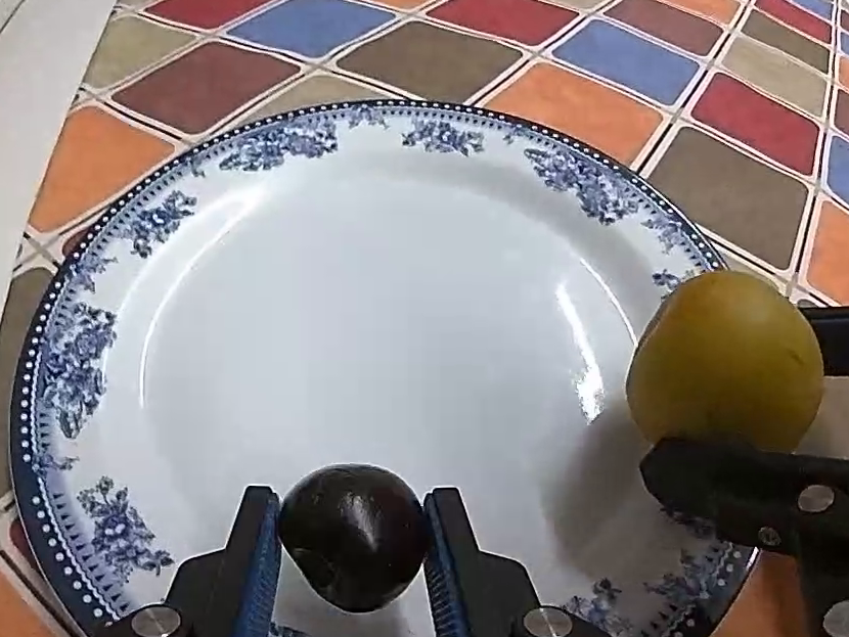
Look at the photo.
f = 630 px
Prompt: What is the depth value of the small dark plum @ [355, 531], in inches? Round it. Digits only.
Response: 4

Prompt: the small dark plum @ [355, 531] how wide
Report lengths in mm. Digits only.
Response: 25

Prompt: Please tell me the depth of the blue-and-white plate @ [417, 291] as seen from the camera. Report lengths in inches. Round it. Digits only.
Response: 7

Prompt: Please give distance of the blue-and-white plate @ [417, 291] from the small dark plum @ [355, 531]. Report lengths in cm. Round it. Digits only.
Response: 10

